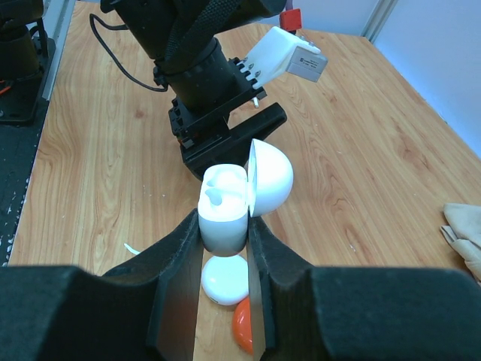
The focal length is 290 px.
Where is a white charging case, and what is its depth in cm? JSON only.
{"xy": [234, 195], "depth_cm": 12.3}
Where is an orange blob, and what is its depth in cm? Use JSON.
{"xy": [241, 321], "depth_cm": 24.9}
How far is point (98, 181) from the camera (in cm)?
32.9
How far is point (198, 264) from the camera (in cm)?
11.6
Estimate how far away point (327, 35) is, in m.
0.742
